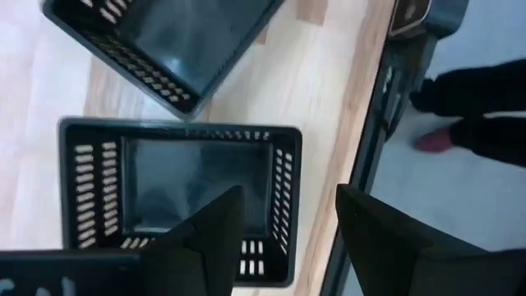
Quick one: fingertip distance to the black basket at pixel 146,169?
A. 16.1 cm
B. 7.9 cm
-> A
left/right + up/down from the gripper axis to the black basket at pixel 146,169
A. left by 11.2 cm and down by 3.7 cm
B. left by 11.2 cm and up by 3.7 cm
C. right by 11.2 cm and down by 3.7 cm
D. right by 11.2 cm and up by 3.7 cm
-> A
